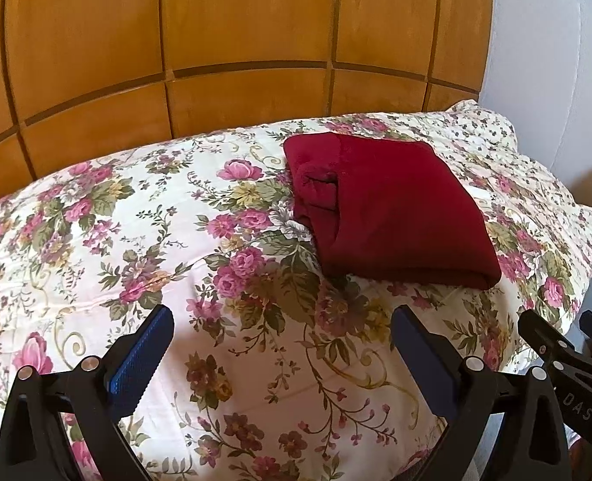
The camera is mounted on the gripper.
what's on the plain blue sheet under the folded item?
sheet isn't plain blue, it's white with a floral print
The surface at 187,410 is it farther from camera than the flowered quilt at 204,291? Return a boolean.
false
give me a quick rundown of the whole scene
A folded dark red fabric item is lying on a floral-patterned cover, with a brown paneled surface behind it. Black gripper fingers come in from the bottom of the frame, and there's a pale plain surface at the upper right.
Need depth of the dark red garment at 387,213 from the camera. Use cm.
22.1
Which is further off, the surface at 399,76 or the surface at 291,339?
surface at 399,76
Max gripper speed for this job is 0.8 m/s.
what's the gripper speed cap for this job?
The gripper speed is capped at 0.8 m/s.
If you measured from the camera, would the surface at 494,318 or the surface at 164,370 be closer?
surface at 164,370
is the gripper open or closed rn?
open, jaws wide apart
